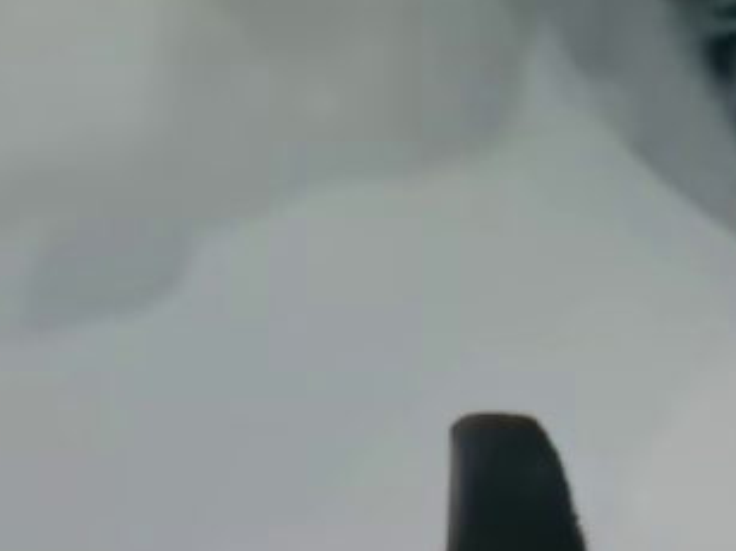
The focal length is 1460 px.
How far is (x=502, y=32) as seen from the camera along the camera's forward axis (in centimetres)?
17.8

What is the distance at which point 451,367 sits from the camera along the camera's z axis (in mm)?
204

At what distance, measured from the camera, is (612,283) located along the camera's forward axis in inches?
8.58

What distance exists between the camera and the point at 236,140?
165mm

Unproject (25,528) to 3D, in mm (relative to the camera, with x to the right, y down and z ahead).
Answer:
(-41, 30, 175)

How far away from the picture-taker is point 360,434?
0.199m

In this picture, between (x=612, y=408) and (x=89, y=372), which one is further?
(x=612, y=408)

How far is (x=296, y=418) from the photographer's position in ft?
0.621

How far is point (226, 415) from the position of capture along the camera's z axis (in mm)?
183

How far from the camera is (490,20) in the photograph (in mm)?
176

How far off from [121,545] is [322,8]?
72 millimetres

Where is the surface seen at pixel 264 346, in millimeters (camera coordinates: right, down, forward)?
(-13, 9, 181)

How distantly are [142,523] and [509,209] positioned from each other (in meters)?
0.062

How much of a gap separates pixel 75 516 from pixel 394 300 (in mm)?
48

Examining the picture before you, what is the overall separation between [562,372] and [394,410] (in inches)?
1.30

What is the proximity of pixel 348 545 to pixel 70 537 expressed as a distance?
0.150 feet

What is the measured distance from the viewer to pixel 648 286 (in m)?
0.224

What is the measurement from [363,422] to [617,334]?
4.8cm

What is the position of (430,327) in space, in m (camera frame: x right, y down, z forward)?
(0.008, 0.007, 0.197)
